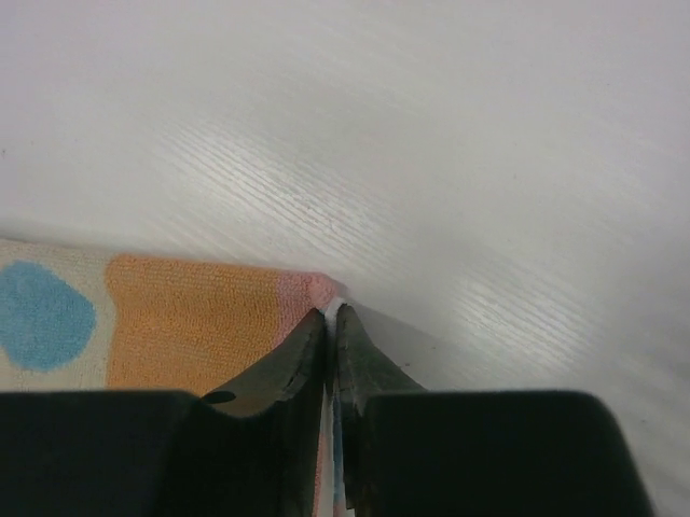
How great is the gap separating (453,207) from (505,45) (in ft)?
0.183

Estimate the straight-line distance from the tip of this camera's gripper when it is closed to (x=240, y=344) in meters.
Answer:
0.035

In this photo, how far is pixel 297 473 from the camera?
2.45 inches

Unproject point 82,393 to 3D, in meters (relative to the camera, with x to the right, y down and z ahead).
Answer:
(-0.022, 0.011, 0.035)

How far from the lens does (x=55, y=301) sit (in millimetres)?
164

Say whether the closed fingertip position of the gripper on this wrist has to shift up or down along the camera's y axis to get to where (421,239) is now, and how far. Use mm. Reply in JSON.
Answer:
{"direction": "up", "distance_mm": 27}

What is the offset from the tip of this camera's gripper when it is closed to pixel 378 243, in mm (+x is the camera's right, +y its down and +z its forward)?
(16, -25, 0)

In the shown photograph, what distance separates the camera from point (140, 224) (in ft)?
0.546

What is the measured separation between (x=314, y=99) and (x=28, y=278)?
0.131 meters

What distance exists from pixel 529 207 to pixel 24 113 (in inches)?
7.98

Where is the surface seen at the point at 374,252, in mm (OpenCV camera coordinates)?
(10, -3, 150)

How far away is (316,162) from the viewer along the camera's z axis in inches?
6.01

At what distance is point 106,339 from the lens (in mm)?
161

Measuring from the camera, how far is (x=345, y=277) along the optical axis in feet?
0.498

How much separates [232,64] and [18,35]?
9.7 centimetres

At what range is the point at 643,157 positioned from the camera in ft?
0.436

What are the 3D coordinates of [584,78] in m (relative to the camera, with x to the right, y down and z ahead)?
(0.076, -0.059, 0.135)

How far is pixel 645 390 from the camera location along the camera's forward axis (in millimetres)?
135

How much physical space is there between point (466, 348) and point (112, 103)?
164 mm

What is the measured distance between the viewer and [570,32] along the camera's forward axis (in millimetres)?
136

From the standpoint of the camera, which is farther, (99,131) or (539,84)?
(99,131)

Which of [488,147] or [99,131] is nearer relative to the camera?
[488,147]

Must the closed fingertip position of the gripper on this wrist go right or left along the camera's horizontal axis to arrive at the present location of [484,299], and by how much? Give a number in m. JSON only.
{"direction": "right", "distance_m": 0.051}

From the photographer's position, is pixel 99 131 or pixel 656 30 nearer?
pixel 656 30

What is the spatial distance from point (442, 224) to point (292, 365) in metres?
0.078
